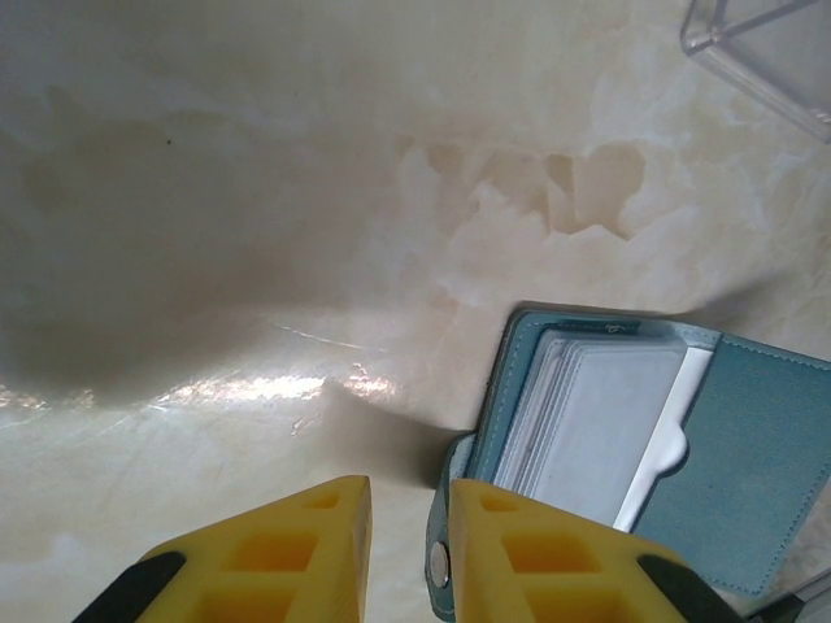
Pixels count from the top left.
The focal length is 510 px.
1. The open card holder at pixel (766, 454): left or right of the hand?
right
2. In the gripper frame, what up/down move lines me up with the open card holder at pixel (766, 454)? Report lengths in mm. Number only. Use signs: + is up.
-61
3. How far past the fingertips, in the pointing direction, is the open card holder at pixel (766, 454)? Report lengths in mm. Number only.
82
